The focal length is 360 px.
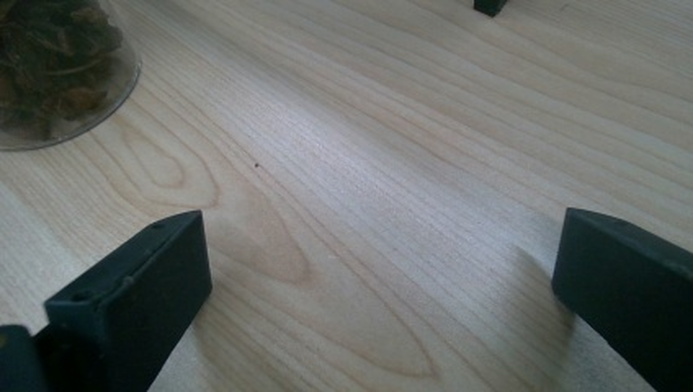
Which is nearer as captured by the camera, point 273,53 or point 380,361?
point 380,361

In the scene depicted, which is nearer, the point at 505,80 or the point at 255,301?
the point at 255,301

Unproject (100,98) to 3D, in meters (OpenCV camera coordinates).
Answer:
(-0.083, -0.033, 0.119)

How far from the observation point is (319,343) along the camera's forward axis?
0.292ft

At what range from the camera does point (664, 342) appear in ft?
0.19

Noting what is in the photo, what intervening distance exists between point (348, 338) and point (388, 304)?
1.3cm

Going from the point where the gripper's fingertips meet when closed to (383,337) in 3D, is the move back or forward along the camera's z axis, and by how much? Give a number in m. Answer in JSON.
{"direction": "back", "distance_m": 0.023}

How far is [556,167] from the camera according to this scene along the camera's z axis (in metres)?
0.11

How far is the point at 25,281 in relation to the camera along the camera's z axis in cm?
9.7

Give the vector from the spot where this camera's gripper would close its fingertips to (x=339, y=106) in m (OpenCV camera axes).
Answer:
(-0.011, -0.037, 0.011)

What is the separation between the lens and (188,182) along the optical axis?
111 mm

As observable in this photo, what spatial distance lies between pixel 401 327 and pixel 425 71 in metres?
0.09

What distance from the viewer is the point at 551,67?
13.1 centimetres

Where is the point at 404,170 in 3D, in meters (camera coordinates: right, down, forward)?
(0.018, -0.008, 0.112)

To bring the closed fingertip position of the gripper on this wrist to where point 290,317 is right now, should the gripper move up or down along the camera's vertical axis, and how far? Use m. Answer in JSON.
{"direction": "down", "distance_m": 0.025}

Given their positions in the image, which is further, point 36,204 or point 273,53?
point 273,53

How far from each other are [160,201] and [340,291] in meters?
0.06

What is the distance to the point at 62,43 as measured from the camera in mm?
105

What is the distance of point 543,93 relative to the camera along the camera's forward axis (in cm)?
12.6

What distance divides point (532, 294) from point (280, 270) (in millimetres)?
68

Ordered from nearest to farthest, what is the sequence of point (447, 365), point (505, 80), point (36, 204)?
point (447, 365) < point (36, 204) < point (505, 80)

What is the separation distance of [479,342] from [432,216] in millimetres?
35

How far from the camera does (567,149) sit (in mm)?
115

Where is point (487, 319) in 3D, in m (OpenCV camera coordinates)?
(0.037, 0.032, 0.091)

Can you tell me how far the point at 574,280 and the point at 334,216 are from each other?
0.06m

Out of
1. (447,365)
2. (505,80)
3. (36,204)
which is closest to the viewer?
(447,365)

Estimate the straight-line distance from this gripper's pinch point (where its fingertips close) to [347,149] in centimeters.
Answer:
2.3
